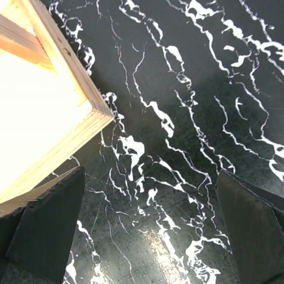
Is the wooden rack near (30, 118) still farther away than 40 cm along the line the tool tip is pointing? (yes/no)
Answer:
no
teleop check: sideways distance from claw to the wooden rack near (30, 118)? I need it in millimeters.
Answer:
My estimate is 182 mm to the left.
